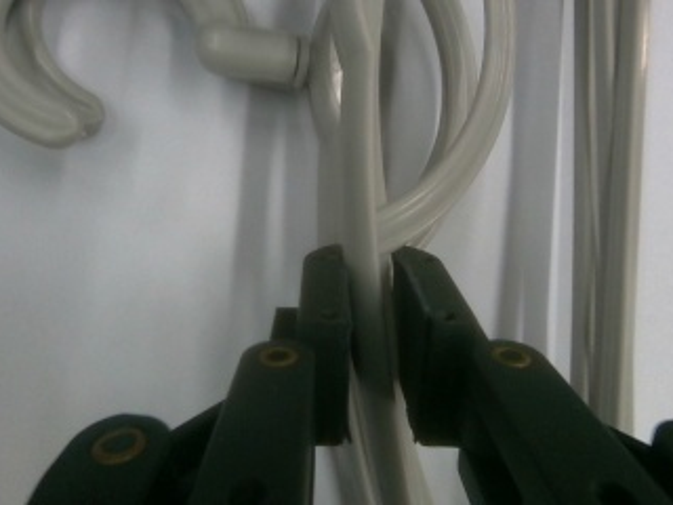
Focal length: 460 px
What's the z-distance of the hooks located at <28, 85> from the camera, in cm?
The depth is 11.3 cm.
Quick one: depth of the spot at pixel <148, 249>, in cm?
Maybe 12.4 cm.
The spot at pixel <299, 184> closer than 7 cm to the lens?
no
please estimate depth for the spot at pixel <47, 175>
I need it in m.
I'd estimate 0.116 m.
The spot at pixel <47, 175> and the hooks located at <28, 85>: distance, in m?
Best guess: 0.023 m.
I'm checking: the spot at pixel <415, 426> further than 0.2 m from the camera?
no
